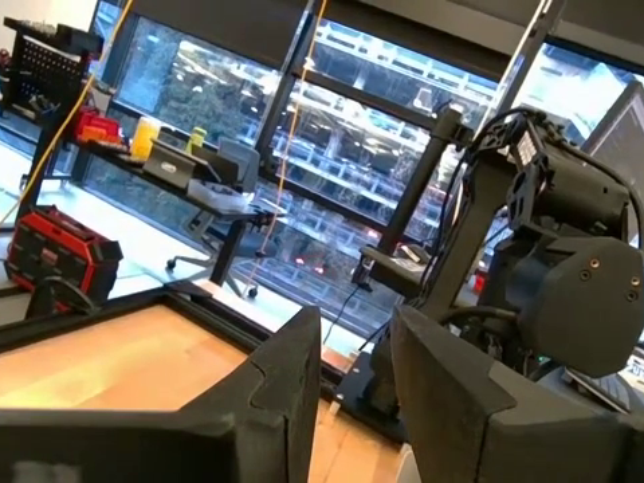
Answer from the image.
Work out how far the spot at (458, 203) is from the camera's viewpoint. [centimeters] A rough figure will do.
59 cm
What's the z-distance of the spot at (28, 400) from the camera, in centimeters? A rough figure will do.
38 cm
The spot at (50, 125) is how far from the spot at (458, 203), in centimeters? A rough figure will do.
214 cm
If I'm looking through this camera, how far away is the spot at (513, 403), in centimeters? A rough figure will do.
6 cm
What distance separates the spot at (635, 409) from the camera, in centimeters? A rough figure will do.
91 cm
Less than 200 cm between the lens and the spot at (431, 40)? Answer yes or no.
no
